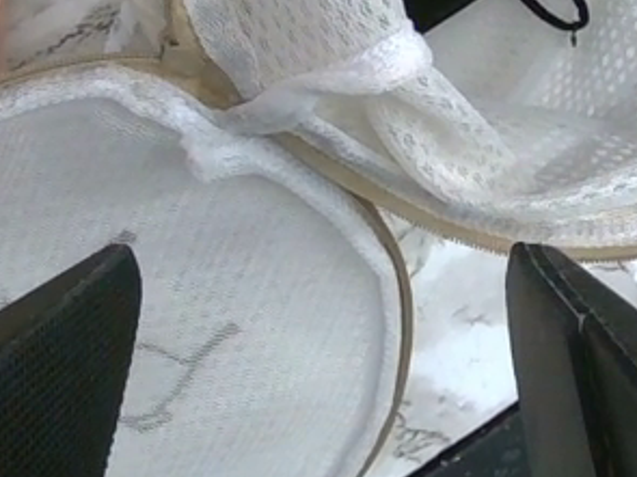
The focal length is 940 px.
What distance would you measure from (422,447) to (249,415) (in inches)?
3.22

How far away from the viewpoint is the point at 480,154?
0.201 meters

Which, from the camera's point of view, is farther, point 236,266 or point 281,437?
point 281,437

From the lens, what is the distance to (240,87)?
0.193 meters

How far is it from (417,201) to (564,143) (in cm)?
3.8

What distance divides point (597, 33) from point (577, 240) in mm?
110

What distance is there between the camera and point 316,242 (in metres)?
0.231

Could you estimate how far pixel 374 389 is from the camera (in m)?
0.256

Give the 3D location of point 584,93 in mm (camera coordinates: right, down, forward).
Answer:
(87, -47, 299)

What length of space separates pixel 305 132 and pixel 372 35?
3.1 centimetres

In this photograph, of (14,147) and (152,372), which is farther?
(152,372)

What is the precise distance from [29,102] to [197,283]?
0.069m

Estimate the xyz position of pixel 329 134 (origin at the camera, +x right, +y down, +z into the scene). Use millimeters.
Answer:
(2, -22, 197)

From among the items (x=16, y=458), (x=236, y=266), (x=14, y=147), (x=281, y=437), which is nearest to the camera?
(x=16, y=458)

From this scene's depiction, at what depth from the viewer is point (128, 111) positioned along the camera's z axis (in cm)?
20.2

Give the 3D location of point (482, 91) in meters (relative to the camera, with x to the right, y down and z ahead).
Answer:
(0.053, -0.048, 0.297)

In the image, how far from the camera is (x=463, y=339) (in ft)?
1.042

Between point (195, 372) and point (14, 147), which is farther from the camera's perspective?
point (195, 372)

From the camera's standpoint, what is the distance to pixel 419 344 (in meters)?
0.310

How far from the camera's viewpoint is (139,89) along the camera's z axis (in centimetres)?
18.8

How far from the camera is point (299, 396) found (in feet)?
0.841

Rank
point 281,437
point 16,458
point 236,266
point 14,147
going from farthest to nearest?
point 281,437 → point 236,266 → point 14,147 → point 16,458

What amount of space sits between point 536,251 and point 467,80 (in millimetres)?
169
